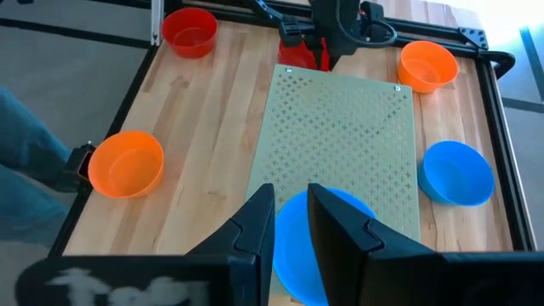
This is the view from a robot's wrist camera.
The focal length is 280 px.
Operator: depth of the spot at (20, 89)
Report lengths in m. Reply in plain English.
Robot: Seen from the camera, the spot at (20, 89) lies at a depth of 1.509m.
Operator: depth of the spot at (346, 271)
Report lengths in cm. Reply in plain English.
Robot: Seen from the camera, the spot at (346, 271) lies at a depth of 6.9cm.
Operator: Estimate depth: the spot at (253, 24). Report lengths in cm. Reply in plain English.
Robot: The camera sees the spot at (253, 24) at a depth of 66.4cm.
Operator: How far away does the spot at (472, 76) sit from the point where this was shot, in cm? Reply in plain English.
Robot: In this image, the depth of the spot at (472, 76) is roughly 62.4cm.
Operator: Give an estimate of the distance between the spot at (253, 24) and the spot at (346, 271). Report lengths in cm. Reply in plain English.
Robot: The straight-line distance between the spot at (253, 24) and the spot at (346, 271) is 68.6cm.
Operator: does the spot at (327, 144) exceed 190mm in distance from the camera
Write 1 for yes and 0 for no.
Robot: 1
